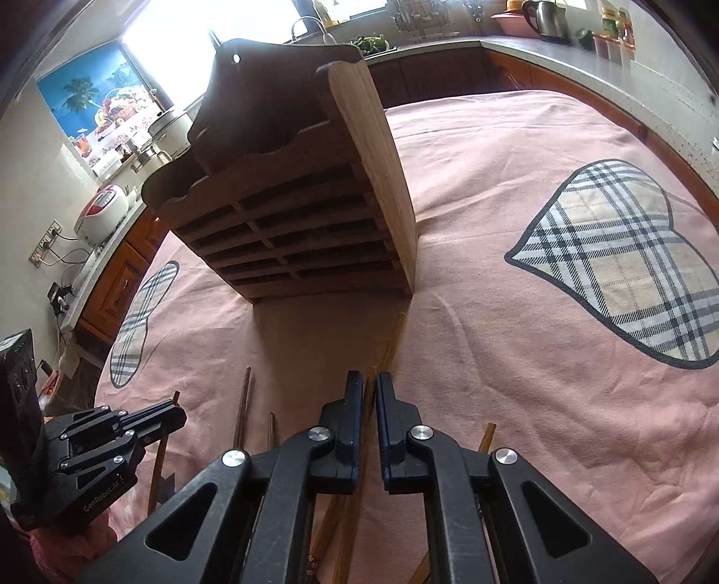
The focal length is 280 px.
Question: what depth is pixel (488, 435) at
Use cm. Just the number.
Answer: 10.8

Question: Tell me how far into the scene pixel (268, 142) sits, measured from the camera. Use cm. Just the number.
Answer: 12.9

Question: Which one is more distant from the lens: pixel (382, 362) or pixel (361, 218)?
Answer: pixel (382, 362)

